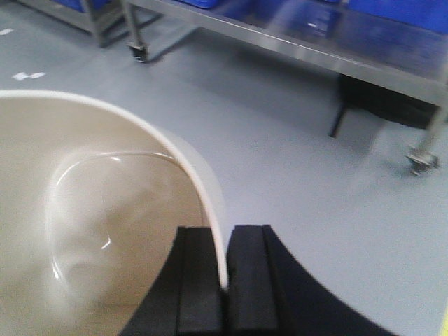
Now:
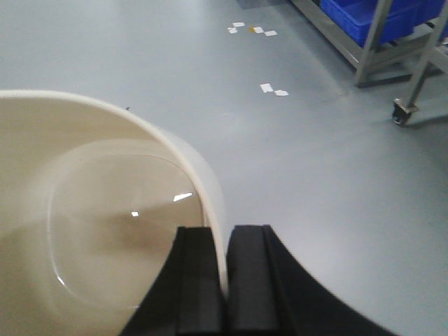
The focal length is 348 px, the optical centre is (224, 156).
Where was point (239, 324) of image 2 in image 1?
on the gripper
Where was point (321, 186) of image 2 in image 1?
[245, 152]
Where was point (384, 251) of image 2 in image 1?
[303, 196]
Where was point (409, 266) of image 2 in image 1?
[325, 204]
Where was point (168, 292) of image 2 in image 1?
on the gripper
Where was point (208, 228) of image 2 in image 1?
on the gripper
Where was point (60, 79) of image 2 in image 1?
out of view
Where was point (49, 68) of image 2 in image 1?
out of view
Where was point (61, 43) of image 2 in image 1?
out of view
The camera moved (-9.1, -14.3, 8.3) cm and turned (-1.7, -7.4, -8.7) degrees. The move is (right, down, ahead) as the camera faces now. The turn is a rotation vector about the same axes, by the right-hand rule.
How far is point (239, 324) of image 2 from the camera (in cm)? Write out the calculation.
Match in image 1: it moves with the camera, so can't triangulate
Depth by eye ≈ 8.4 cm
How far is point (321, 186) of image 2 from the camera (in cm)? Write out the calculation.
Match in image 1: (245, 152)
Lens distortion: small
Corrected for the turn = (245, 152) rotated by (1.7, 7.4, 8.7) degrees = (292, 148)
Disparity in y = 148 − 186 = -38 px
Pixels from centre = 148 − 156 = -8 px
Depth = (focal length × move down − pixels from centre × move ahead) / disparity = (348 × (-14.3) − (-8) × 8.3) / (-38) = (-4976.4 − (-66.4)) / (-38) = -4910 / (-38) = 129.2 cm
